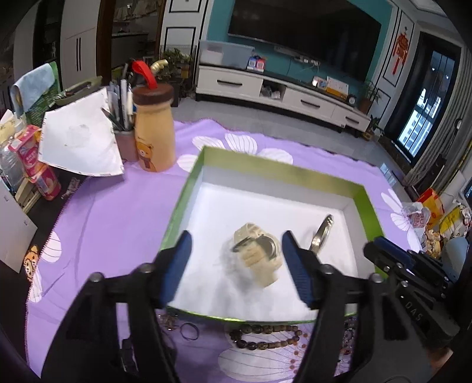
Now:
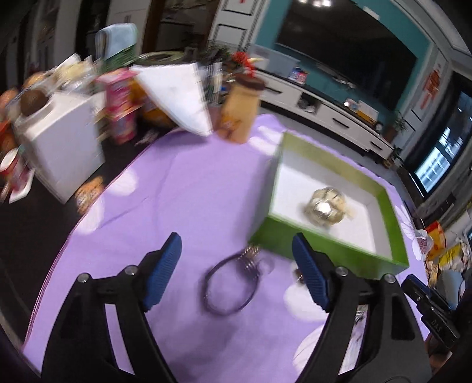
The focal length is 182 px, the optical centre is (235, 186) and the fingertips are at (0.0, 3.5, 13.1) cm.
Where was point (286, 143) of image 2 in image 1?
[206, 160]
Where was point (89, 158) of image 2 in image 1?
[22, 227]
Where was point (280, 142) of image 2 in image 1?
[197, 162]
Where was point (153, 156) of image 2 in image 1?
[72, 212]
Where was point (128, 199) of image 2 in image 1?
[57, 265]
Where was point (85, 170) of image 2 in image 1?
[23, 239]
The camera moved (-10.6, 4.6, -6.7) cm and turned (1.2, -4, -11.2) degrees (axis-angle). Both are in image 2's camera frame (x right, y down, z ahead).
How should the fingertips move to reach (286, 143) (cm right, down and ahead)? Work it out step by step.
In image 1: (206, 160)
Lens distortion: small
Without the rotation = (206, 160) rotated by (-1.2, 4, 11.2) degrees = (224, 160)
Shift in x = 224 - 286 = -62 px
Pixels from centre = 224 - 235 = -11 px
Depth = (focal length · move right - pixels from centre · move ahead) / shift = (182 · (-10.6) - (-11) · (-6.7)) / (-62) = (-1929.2 - 73.7) / (-62) = -2002.9 / (-62) = 32.3 cm
Right of the camera ≈ 9.4 cm
Down from the camera ≈ -8.2 cm
Offset = (right, down, depth) - fingertips = (9.4, -8.2, 32.3) - (0.0, 3.5, 13.1) = (9.4, -11.7, 19.2) cm
Would the fingertips close on that exact spot? no
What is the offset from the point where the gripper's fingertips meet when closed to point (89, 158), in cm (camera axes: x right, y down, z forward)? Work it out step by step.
In image 1: (22, 227)
Lens distortion: too large to triangulate
Depth ≈ 20.4 cm
Right of the camera ≈ -22.0 cm
Down from the camera ≈ -4.3 cm
Offset = (right, down, depth) - fingertips = (-22.0, -4.3, 20.4) - (0.0, 3.5, 13.1) = (-22.0, -7.8, 7.3) cm
Would the fingertips close on that exact spot? no
